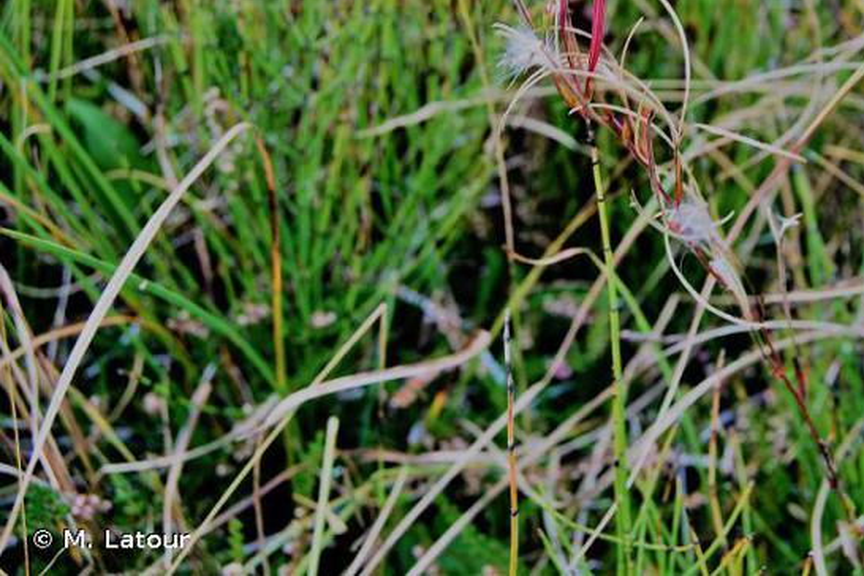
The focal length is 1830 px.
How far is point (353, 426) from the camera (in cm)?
60.8
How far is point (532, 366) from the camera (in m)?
0.636
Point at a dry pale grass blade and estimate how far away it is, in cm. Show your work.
Pixel: (375, 378)
Edge pixels: (263, 420), (491, 341)
Size in the image = sqrt((491 - 263)**2 + (420 - 341)**2) = 241 px
Actual size ~ 6.6 cm
Depth = focal length * actual size / size in the image = 1830 * 6.6 / 241 = 50.1 cm
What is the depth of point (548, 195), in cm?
66.8
